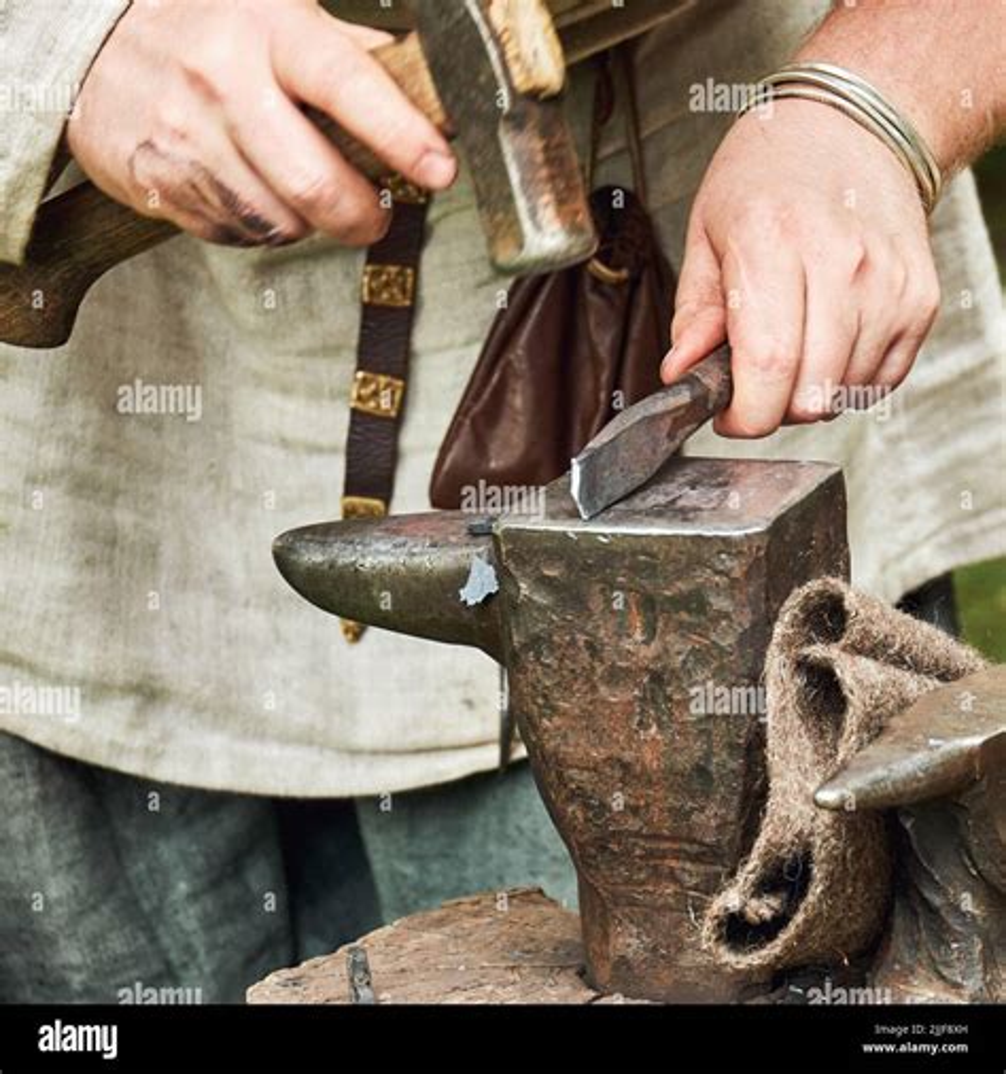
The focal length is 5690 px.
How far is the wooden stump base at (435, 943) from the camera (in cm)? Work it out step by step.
Opposite edges: (247, 999), (626, 999)
Actual size ≈ 13.5 cm
Size in the image = 626 − 247 = 379 px
Depth = focal length × actual size / size in the image = 5690 × 13.5 / 379 = 202.7 cm
